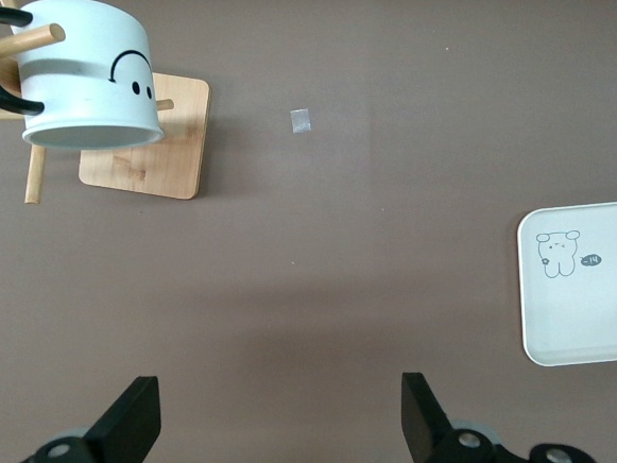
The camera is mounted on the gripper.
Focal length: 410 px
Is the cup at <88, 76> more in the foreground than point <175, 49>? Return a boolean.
True
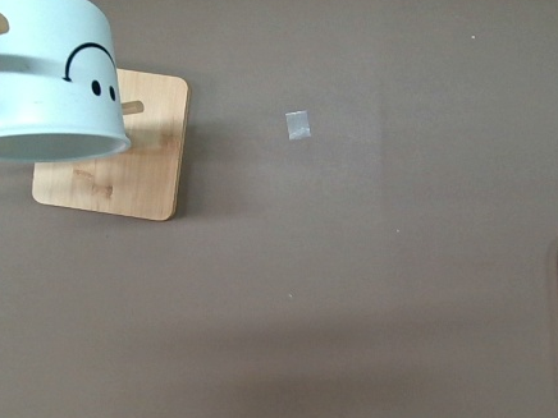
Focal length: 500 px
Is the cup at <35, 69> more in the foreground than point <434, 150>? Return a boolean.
True
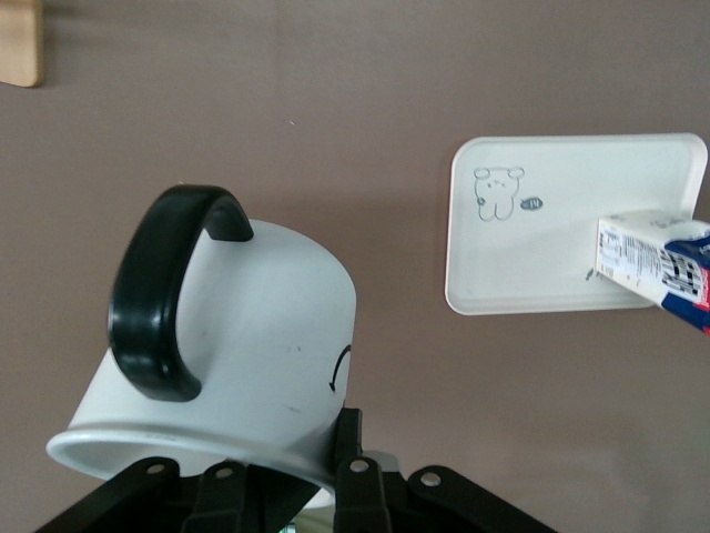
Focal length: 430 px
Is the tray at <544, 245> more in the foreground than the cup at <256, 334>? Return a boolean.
False
